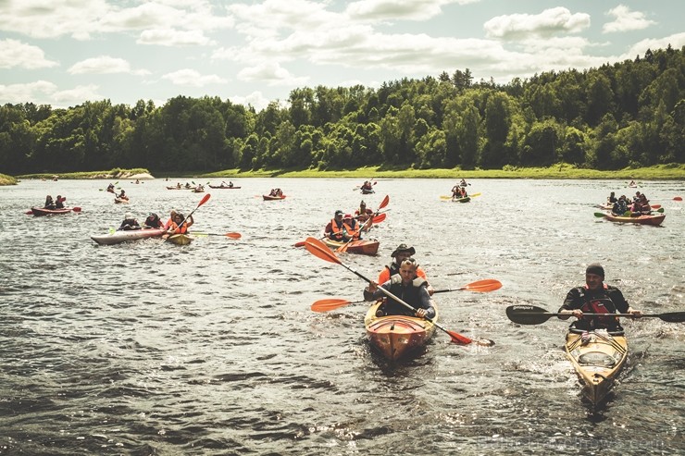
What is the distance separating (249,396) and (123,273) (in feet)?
39.3

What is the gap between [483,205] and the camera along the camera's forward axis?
152 feet

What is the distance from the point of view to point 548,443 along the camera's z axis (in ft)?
25.7

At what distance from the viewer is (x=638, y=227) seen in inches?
1219

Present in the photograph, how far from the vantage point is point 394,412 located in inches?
348

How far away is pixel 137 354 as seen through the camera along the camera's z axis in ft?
37.5

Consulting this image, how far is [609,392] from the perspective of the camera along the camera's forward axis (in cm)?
942

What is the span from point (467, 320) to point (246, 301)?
574 cm

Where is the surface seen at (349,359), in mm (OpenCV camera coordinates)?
(128, 2424, 11172)

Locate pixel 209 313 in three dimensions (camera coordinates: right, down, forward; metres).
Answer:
(-3.21, 2.06, 14.66)

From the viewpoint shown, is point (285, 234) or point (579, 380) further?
point (285, 234)

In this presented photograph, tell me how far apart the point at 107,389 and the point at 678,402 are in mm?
8807

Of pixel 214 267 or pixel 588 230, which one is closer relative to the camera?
pixel 214 267

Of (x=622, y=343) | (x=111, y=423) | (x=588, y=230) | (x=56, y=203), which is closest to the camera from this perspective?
(x=111, y=423)

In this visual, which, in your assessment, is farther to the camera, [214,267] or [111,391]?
[214,267]

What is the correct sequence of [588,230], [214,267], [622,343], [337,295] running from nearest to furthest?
[622,343]
[337,295]
[214,267]
[588,230]

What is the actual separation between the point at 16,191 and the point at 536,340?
3044 inches

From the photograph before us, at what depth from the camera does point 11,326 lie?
1332 cm

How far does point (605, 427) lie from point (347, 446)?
11.7 feet

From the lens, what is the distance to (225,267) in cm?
2108

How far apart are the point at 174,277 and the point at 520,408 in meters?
13.2

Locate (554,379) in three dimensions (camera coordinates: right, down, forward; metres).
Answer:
(3.51, 2.51, 10.02)

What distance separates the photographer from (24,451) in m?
7.67
